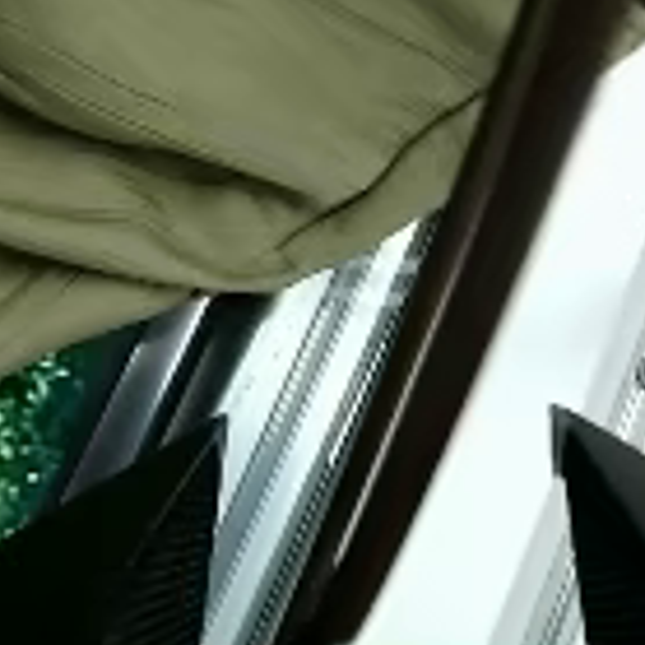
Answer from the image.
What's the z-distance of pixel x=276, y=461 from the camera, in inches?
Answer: 11.4 inches or so.
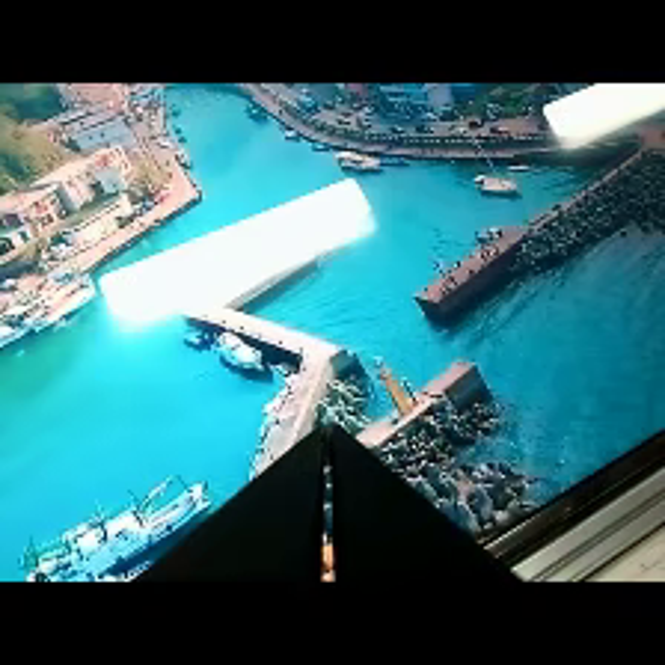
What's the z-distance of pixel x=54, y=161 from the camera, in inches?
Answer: 23.2 inches or so.
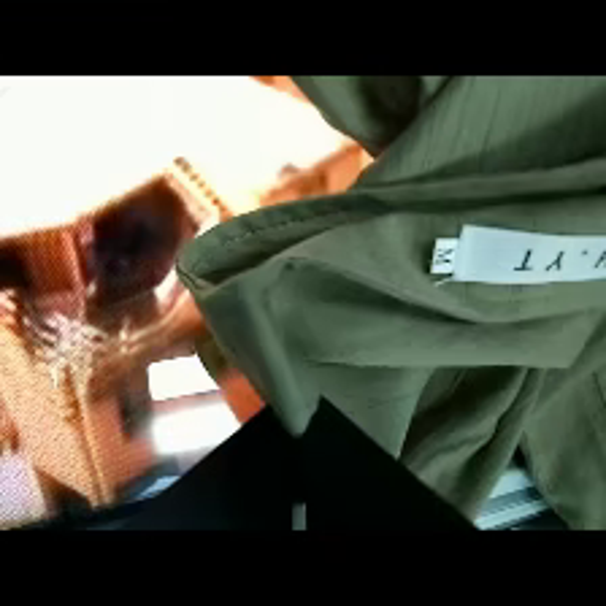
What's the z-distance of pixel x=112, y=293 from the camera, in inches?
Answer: 7.0 inches or so.
